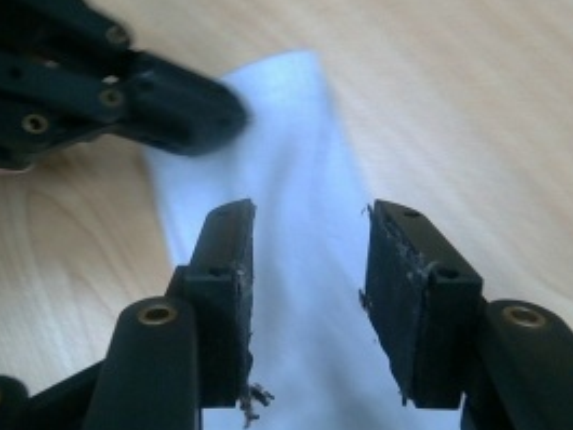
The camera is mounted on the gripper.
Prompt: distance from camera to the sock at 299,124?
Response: 169 mm

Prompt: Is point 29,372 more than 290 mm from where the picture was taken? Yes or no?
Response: No

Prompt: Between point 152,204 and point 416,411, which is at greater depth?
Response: Point 152,204

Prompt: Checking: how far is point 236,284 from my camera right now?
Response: 74 mm

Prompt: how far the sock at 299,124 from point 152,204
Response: 61 mm

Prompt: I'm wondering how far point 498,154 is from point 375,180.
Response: 46 mm

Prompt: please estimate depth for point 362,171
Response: 172 mm

